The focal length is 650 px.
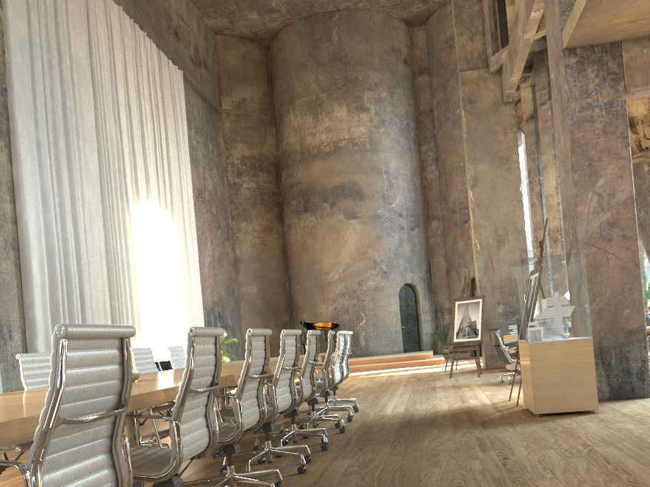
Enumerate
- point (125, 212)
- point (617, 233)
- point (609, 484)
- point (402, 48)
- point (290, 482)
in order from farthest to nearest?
point (402, 48)
point (125, 212)
point (617, 233)
point (290, 482)
point (609, 484)

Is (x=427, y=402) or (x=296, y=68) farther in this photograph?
(x=296, y=68)

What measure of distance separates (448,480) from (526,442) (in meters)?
1.31

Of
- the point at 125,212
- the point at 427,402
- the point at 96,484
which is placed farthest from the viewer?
the point at 125,212

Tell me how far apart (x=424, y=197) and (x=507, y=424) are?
17561mm

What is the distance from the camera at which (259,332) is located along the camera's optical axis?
3.71 meters

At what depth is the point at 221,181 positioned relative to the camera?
2162 centimetres

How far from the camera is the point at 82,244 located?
1201 cm

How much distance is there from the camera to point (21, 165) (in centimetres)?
1058

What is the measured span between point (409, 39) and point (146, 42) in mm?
10338

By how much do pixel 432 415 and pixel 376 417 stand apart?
2.17ft

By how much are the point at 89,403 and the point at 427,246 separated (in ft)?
69.0

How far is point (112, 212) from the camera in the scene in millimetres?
13270

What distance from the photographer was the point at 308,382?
559 cm

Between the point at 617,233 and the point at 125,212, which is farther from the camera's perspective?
the point at 125,212

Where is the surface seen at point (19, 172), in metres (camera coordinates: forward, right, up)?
(10.55, -4.82, 1.10)

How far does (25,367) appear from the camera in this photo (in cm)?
463

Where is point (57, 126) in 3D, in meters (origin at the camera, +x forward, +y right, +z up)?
(11.79, -4.66, 2.00)

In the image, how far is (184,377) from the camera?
8.73 feet

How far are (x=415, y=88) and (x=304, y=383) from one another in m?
19.7

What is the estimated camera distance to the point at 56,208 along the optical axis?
11.3m

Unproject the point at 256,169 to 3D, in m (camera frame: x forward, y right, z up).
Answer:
(22.93, -2.34, 2.50)

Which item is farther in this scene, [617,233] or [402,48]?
[402,48]
